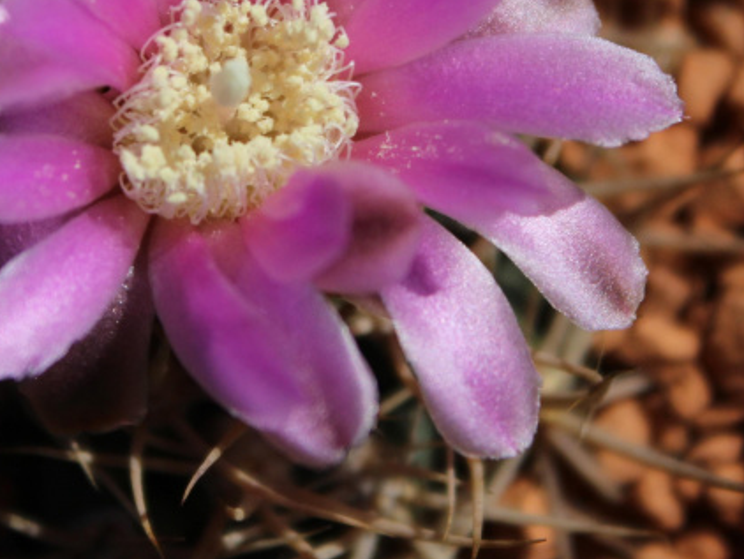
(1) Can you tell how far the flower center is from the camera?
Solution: 10.5 cm
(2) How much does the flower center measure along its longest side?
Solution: 1.5 cm
